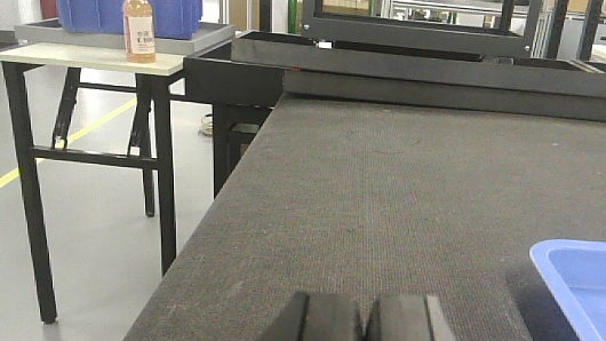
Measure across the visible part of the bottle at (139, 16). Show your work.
Real size ≈ 5.7 cm
Opposite edges: (124, 17), (152, 16)
Size in pixels = sqrt((152 - 124)^2 + (17 - 16)^2) = 28 px
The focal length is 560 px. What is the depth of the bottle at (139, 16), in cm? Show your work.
Distance from the camera = focal length * real size / size in pixels = 560 * 5.7 / 28 = 114.0 cm
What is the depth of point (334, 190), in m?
0.578
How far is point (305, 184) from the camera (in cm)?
59.0
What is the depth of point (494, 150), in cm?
75.8
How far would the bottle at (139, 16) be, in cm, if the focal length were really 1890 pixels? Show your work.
Distance from the camera = focal length * real size / size in pixels = 1890 * 5.7 / 28 = 384.8 cm
